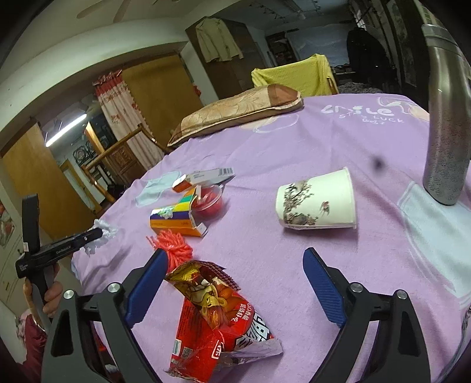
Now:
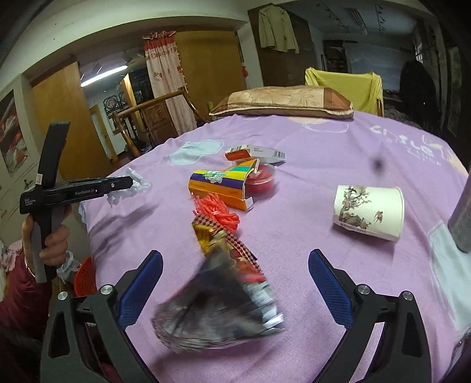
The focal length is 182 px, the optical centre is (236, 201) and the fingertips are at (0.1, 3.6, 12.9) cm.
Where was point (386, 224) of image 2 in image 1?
[335, 213]
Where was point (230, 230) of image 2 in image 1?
[186, 259]
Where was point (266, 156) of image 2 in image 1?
[211, 178]
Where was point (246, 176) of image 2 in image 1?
[190, 205]
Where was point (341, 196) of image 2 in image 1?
[281, 198]
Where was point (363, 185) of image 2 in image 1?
[307, 178]
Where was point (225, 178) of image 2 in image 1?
[175, 212]
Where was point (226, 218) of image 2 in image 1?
[179, 250]
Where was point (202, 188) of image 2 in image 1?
[160, 225]
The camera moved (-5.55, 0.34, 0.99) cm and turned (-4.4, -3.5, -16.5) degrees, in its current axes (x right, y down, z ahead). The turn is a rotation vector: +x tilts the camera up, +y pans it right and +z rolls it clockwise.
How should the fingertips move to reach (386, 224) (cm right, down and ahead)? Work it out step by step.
In image 1: (335, 213)
Lens distortion: too large to triangulate
Estimated depth ≈ 13.5 cm
Right of the camera ≈ 15.1 cm
Down from the camera ≈ 2.3 cm
From the fingertips = (right, down, depth) - fingertips = (15.1, 2.3, 13.5) - (0.1, 3.6, 12.9) = (15.0, -1.3, 0.6) cm
Between the fingers? no
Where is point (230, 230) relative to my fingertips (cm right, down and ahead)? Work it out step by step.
In image 1: (186, 259)
Lens distortion: too large to triangulate
Estimated depth ≈ 19.6 cm
Right of the camera = (x - centre x) · depth / focal length = (230 - 236) · 19.6 / 182 = -0.6 cm
Down from the camera = (y - centre y) · depth / focal length = (230 - 201) · 19.6 / 182 = 3.1 cm
From the fingertips = (right, down, depth) - fingertips = (-0.6, 3.1, 19.6) - (0.1, 3.6, 12.9) = (-0.7, -0.5, 6.7) cm
Between the fingers? no
